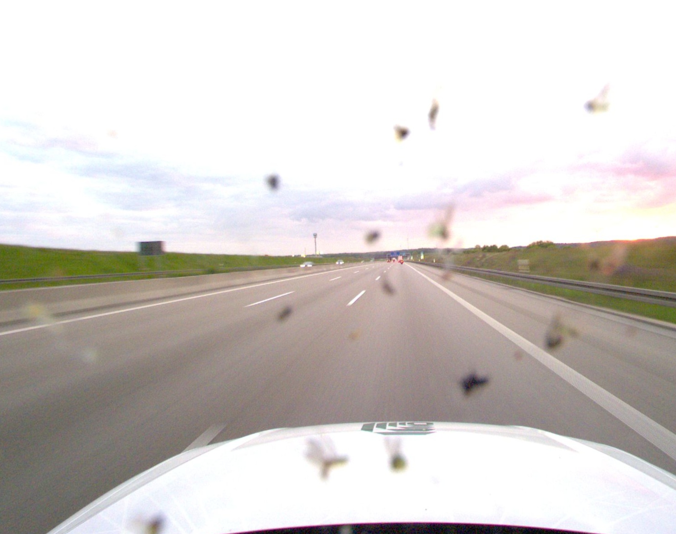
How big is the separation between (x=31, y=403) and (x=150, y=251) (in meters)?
58.6

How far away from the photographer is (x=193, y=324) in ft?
37.6

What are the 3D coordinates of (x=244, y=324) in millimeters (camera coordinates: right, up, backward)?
(-2181, -1350, -11148)

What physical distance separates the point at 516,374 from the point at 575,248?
21.3m

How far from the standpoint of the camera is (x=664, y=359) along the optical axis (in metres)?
5.91

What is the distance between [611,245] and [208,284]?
2022 centimetres

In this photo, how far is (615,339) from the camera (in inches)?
289

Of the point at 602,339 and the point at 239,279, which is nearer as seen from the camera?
the point at 602,339

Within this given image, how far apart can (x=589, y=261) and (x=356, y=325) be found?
14442 millimetres

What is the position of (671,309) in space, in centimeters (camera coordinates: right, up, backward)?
(782, -99, -950)

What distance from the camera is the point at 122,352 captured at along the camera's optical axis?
823 cm

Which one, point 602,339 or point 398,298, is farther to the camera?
point 398,298

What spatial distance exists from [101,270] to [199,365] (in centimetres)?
5078

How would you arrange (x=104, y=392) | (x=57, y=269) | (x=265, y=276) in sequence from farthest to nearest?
(x=57, y=269) > (x=265, y=276) > (x=104, y=392)

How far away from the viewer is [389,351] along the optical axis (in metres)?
7.22

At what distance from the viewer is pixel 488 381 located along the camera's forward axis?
5.28 meters

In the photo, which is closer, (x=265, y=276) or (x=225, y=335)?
(x=225, y=335)

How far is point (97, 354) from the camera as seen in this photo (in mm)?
8090

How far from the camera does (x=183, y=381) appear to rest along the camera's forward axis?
596 cm

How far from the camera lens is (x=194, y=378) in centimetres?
615

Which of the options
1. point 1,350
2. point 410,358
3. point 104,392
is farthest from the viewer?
point 1,350

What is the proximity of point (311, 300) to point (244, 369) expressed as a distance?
10.6 m

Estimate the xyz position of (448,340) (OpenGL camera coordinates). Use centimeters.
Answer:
(206, -132, -794)
